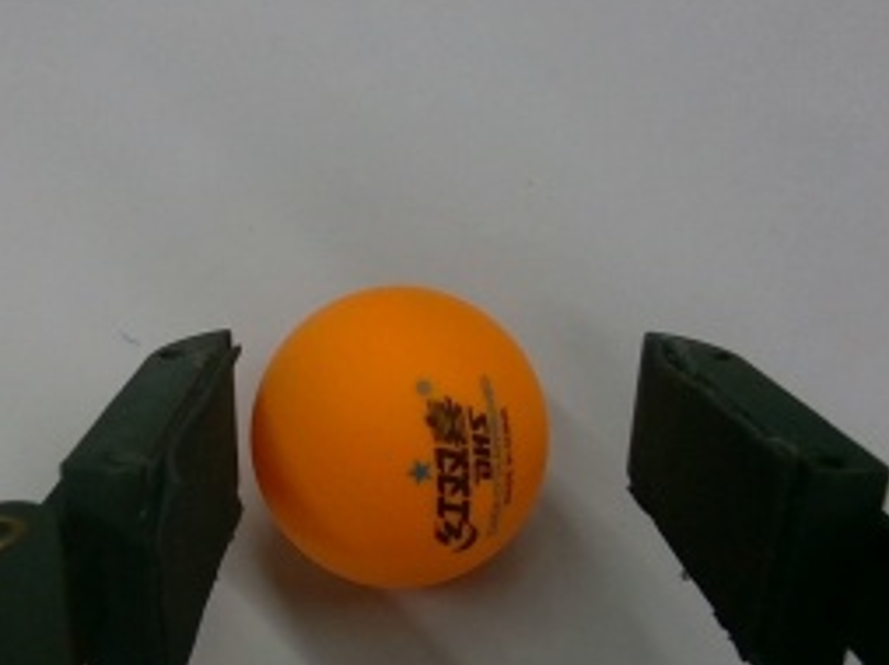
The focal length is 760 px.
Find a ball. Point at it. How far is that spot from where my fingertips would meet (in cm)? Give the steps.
Where the fingertips would meet: at (433, 386), depth ≈ 11.2 cm
Ball: at (397, 414), depth ≈ 8.6 cm
Forward = object depth - fingertip depth = 8.6 - 11.2 = -2.6 cm
Right of the fingertips ≈ -0.6 cm
Down from the fingertips ≈ 0.2 cm
Total distance = √(forward² + right² + down²) = √((-2.6)² + (-0.6)² + 0.2²) = 2.7 cm
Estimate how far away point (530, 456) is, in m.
0.091
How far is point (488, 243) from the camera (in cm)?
14.1
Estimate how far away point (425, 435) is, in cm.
8.5
